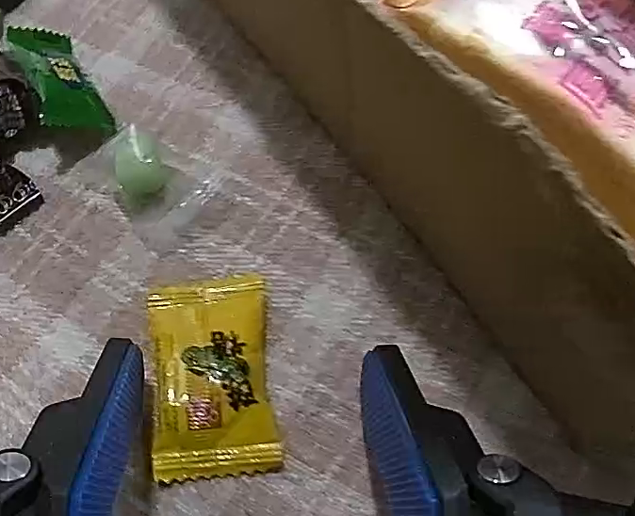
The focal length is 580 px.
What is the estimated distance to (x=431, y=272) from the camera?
0.145 metres

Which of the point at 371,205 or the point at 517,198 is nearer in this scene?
the point at 517,198

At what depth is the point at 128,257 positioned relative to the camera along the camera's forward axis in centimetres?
14.4

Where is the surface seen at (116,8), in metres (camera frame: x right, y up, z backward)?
(-0.070, 0.089, -0.184)

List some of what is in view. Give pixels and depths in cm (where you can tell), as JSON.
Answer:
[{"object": "cardboard box", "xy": [431, 141], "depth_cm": 10.8}, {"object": "dark green packet", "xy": [59, 80], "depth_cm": 15.0}, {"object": "clear-wrapped pale green candy", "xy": [139, 169]}, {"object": "yellow snack packet", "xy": [210, 378], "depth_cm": 12.3}]

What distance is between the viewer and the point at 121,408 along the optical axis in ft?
0.330

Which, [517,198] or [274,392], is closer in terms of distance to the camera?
[517,198]

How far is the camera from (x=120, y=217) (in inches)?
5.84

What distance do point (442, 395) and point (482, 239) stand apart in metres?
0.040

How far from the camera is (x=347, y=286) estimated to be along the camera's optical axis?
143 mm

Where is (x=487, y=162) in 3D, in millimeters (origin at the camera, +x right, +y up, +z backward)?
(29, 16, -95)

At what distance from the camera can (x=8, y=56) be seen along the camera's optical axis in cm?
15.1

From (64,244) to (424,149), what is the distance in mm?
96

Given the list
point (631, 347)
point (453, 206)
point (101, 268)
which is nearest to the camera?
point (631, 347)

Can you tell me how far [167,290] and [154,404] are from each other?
1.14 inches

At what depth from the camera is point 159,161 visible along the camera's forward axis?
15.4cm

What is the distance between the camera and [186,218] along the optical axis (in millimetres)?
149

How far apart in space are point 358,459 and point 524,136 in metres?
0.079
